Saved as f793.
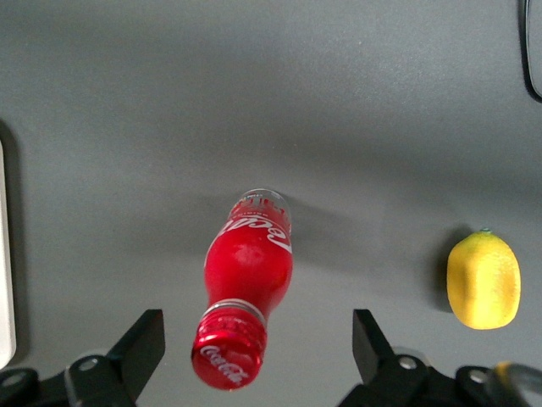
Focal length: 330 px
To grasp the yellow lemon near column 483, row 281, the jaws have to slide right.
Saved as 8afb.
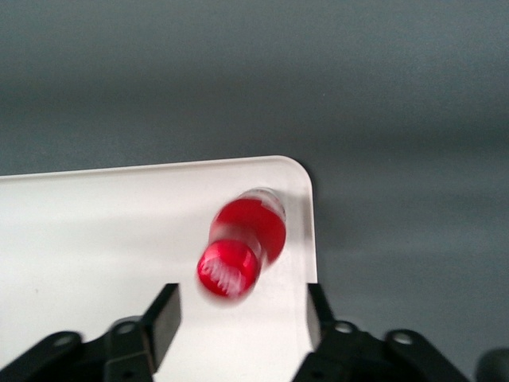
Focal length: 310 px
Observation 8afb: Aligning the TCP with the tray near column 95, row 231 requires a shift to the left.
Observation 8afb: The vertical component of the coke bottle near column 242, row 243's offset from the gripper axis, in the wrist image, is two centimetres up.
